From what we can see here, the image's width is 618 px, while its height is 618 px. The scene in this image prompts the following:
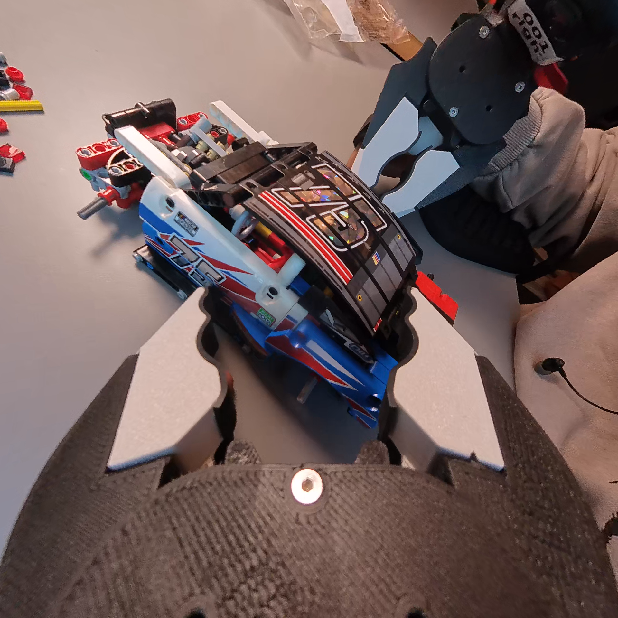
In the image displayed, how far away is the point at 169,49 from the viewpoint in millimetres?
232

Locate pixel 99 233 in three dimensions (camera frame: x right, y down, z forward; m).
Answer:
(-0.119, -0.043, 0.147)

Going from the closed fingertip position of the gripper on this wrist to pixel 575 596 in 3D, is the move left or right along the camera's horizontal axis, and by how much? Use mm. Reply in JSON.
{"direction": "right", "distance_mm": 42}

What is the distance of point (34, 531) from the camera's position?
0.047 meters

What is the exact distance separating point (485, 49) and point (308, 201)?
16.3 centimetres

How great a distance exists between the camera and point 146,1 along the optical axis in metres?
0.246

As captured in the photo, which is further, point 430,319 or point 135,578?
point 430,319

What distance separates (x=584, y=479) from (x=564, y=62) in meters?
1.488

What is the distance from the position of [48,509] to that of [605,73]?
1447 millimetres

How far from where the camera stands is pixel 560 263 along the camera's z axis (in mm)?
351

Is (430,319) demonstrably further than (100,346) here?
No

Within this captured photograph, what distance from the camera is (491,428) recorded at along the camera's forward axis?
6.5cm

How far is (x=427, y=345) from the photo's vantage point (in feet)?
0.297

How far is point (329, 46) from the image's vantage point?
0.375m

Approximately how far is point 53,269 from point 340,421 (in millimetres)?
176

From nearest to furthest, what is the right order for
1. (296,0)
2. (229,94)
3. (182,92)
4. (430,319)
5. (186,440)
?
(186,440) < (430,319) < (182,92) < (229,94) < (296,0)

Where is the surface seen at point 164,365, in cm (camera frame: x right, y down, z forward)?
(-4.6, 1.8, 8.2)

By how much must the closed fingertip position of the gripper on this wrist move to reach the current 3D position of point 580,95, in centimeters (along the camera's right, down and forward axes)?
(86.9, -66.9, 67.9)

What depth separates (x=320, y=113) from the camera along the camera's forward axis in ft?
0.967

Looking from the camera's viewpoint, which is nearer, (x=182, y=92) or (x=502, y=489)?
(x=502, y=489)

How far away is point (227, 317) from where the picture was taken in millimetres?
143

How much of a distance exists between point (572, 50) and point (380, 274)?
0.142 metres

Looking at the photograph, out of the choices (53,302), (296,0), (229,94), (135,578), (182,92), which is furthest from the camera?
(296,0)

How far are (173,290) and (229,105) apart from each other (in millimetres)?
195

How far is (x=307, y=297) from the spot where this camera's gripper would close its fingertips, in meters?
0.035

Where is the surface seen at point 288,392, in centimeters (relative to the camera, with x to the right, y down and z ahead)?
(-1.2, 5.0, 15.6)

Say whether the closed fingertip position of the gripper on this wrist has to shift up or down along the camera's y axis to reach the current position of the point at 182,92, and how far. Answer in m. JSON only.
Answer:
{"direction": "up", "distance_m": 0.167}
